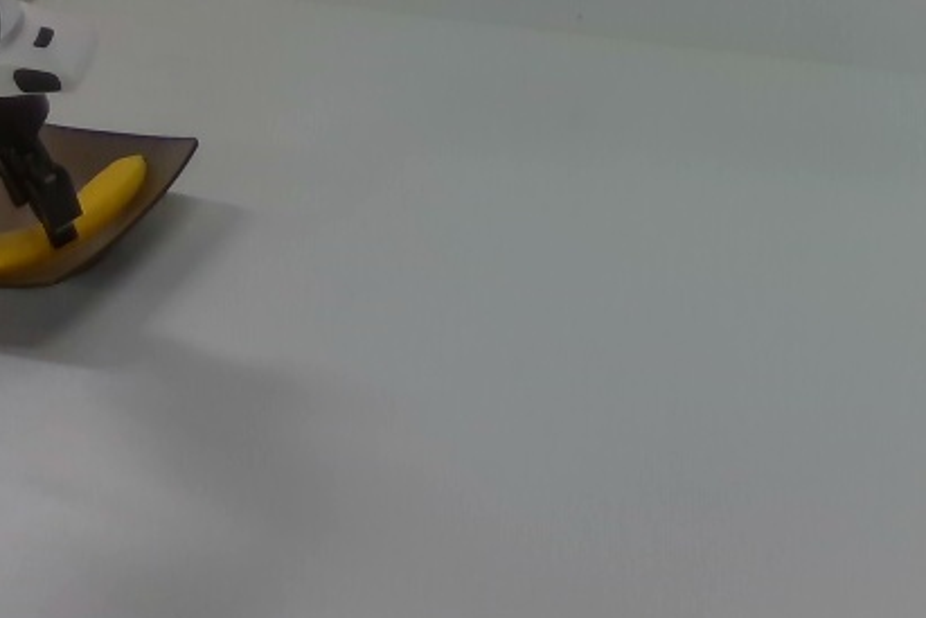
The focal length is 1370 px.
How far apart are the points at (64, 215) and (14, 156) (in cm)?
6.5
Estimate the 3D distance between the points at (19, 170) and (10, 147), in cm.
2.8
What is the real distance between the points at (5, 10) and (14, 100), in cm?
7.8
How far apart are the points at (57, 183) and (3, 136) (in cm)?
5.5
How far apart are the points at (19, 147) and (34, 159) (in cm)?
1.7
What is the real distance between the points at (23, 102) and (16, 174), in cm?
8.0
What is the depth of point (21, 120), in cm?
106.7
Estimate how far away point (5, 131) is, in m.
1.062
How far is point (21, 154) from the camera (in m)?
1.081
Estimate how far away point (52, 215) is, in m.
1.104
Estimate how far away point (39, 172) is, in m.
1.082
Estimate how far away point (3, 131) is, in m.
1.060
